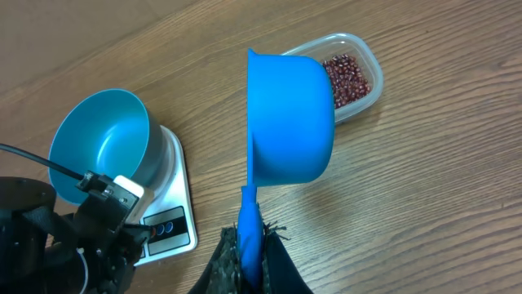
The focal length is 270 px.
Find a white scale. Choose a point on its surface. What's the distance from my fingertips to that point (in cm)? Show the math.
Where the fingertips would meet: pixel (258, 243), depth: about 9.5 cm
White scale: pixel (167, 216), depth: about 38.5 cm
Ahead = object depth - fingertip depth = 38.5 - 9.5 = 29.0 cm
Right of the fingertips: about -13.3 cm
Down from the fingertips: about 6.8 cm
Total distance = sqrt(ahead^2 + right^2 + down^2) = sqrt(29.0^2 + (-13.3)^2 + 6.8^2) = 32.6 cm
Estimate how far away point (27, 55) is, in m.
0.567
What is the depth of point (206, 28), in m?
0.522
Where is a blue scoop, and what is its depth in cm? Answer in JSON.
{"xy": [305, 137], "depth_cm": 10.5}
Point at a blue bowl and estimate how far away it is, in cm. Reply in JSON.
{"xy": [108, 142], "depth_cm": 43.0}
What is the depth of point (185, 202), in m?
0.385
